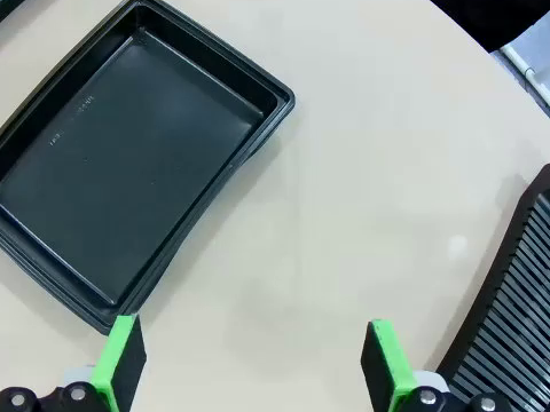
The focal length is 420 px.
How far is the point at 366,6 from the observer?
0.323 metres

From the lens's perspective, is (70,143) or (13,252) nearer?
(13,252)

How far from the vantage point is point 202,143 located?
270 mm

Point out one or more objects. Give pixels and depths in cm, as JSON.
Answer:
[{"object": "black slotted rack", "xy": [547, 306], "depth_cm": 29.0}]

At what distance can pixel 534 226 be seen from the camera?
29.9cm

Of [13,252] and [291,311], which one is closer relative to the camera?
[13,252]

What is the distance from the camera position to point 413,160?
305mm

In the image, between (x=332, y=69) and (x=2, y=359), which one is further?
(x=332, y=69)

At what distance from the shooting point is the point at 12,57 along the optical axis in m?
0.249

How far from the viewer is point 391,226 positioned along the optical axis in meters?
0.291

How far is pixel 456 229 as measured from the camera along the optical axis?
11.96 inches

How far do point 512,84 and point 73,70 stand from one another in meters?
0.387

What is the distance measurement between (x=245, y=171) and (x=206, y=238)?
52mm

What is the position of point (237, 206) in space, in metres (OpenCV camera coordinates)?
(-0.024, 0.000, 0.269)

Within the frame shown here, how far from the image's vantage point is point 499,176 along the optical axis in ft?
1.062

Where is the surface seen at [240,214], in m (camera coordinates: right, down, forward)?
(-0.023, 0.006, 0.268)

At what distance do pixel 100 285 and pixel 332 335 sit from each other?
6.18 inches

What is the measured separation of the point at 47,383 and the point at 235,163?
0.190 metres
